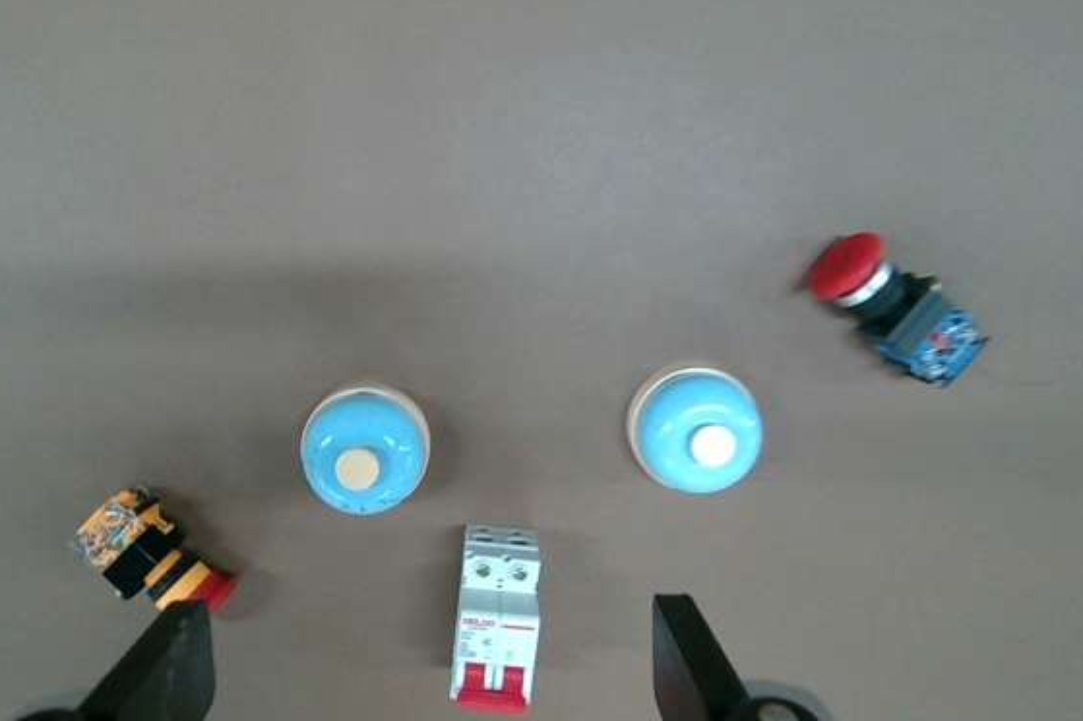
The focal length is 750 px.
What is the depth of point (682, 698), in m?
0.12
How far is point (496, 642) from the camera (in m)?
0.33
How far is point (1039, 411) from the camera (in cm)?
38.2
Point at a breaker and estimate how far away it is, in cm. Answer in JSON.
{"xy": [498, 642], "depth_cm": 33.4}
